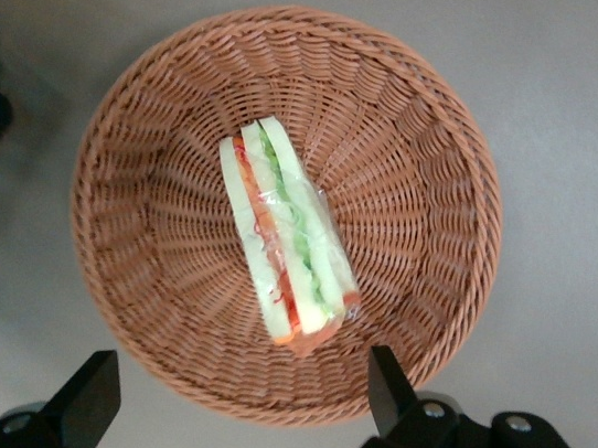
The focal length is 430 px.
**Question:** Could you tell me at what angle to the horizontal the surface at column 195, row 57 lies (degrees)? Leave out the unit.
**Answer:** 65

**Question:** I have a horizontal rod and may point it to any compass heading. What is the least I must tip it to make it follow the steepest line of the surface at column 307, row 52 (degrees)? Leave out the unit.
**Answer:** 60

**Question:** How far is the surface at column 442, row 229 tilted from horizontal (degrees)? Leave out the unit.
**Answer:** 63

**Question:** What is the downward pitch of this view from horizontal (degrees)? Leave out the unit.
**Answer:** 75

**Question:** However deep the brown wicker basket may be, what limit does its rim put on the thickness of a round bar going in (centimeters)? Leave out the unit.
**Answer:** 27.1

